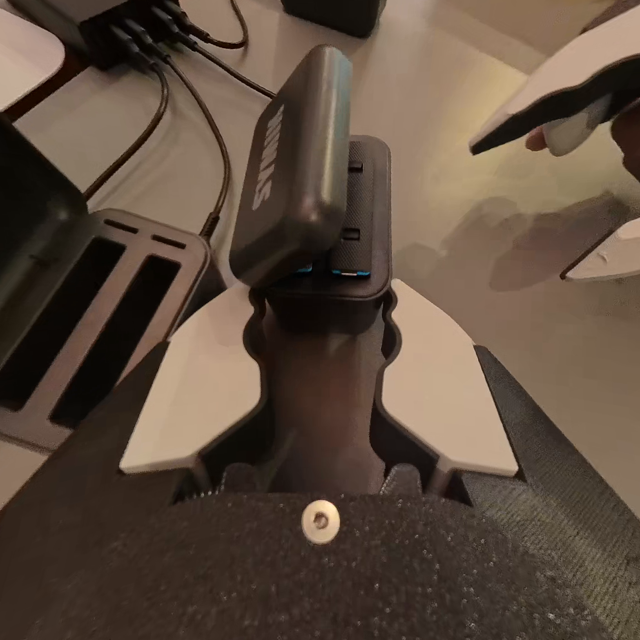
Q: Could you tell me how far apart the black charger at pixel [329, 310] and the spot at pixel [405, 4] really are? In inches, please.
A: 11.7 in
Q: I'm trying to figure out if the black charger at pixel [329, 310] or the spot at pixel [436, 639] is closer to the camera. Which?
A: the spot at pixel [436, 639]
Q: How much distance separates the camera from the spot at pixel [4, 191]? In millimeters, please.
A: 94 mm
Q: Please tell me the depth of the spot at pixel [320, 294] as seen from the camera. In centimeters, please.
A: 10.5 cm
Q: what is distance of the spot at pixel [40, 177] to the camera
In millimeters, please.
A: 100 mm
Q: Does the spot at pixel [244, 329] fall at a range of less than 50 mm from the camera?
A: nope
